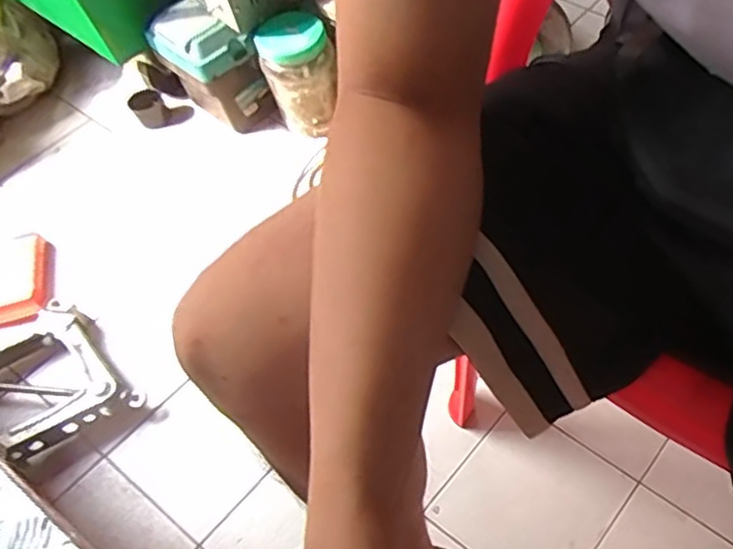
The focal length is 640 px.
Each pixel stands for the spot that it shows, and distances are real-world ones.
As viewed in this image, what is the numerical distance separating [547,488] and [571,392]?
1.251 feet

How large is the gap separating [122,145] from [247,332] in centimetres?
104.8

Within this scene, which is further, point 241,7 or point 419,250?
point 241,7

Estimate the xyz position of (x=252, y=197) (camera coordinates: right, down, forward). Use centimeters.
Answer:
(-18.7, -13.1, 125.5)

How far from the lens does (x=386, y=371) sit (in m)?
0.292

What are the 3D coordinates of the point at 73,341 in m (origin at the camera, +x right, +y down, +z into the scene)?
(-0.391, 0.103, 0.995)

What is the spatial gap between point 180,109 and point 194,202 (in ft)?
0.618

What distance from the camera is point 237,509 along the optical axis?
838 millimetres

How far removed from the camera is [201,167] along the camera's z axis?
4.181 feet

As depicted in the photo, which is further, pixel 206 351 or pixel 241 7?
pixel 241 7

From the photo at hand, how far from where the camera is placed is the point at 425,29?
305 millimetres

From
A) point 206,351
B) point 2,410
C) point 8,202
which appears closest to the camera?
point 206,351

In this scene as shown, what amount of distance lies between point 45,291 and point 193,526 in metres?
0.445

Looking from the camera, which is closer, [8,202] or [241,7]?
[241,7]

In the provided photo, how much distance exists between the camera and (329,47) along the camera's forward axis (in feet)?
3.706

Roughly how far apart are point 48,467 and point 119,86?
0.716 metres

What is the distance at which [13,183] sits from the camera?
1230 millimetres

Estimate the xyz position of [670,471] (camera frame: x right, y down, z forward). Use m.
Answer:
(0.386, 0.250, 0.736)

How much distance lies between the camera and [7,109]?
1.319 metres

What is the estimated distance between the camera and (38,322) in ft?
3.356

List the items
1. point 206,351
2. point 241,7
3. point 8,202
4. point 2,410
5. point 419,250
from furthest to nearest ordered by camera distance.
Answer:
point 8,202
point 241,7
point 2,410
point 206,351
point 419,250

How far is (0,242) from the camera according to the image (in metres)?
1.148

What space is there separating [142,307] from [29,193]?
292 millimetres
